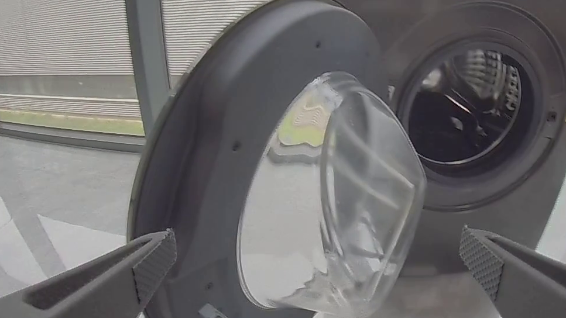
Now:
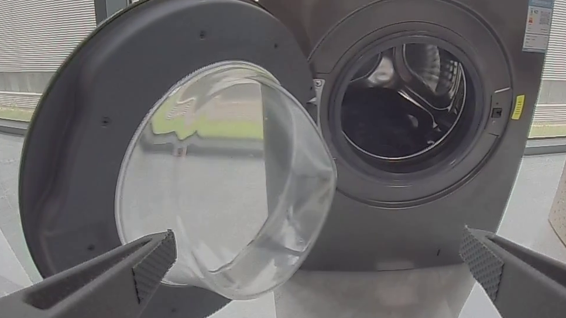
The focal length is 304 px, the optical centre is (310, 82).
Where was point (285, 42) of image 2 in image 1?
[373, 50]
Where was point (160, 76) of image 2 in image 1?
[284, 90]
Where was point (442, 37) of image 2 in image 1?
[506, 43]
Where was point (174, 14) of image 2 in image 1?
[298, 22]
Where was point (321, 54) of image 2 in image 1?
[393, 61]
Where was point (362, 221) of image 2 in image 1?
[420, 226]
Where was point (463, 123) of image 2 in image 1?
[520, 126]
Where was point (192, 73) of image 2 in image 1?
[308, 85]
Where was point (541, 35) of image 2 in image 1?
out of view
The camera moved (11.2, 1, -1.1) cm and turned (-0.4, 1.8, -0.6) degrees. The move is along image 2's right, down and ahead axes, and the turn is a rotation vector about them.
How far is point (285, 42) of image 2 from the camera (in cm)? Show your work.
Match in image 1: (373, 50)
Lens distortion: small
Without the rotation = (373, 50) rotated by (0.4, -1.8, 0.6) degrees = (363, 49)
Disparity in x = 363 - 285 = 78 px
Pixels from centre = 363 - 310 = 53 px
Depth = (focal length × move right - pixels from centre × move ahead) / disparity = (304 × 11.2 - 53 × (-1.1)) / 78 = (3404.8 - (-58.3)) / 78 = 3463.1 / 78 = 44.4 cm
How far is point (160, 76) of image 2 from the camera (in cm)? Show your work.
Match in image 1: (284, 90)
Lens distortion: too large to triangulate
Estimated depth ≈ 27.3 cm
